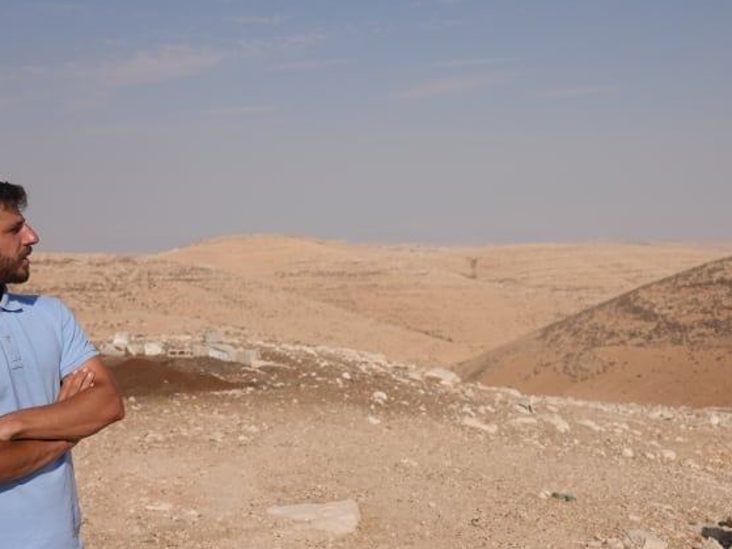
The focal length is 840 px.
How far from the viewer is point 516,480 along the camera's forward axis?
27.3 feet

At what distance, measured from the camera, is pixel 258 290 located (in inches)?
1392

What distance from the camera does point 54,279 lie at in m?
31.6

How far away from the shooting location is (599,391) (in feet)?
59.9

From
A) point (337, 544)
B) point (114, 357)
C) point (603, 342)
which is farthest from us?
point (603, 342)

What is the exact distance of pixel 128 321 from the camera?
78.6ft

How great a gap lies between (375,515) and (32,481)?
14.6 feet

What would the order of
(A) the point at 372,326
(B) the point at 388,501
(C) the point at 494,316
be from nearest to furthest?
(B) the point at 388,501
(A) the point at 372,326
(C) the point at 494,316

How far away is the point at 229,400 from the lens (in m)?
10.1

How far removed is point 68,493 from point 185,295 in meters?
29.4

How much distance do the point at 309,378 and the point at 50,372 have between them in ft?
28.3

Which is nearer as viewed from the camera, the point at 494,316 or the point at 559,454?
the point at 559,454

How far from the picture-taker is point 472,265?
65797 mm

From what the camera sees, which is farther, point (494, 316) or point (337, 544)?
point (494, 316)

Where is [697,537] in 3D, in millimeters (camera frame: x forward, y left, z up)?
(6898, -2743, -2181)

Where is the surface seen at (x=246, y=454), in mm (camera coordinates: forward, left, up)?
(8214, 1180, -1778)

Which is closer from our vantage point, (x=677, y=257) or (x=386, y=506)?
(x=386, y=506)

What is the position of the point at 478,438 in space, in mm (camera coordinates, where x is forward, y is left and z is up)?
(9923, -1341, -1952)

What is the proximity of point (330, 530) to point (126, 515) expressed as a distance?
1.65m

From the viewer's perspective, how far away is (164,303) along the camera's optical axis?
29.7 m

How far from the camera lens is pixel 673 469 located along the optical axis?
32.8 feet

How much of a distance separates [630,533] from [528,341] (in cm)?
1705

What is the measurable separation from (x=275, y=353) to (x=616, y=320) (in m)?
11.4
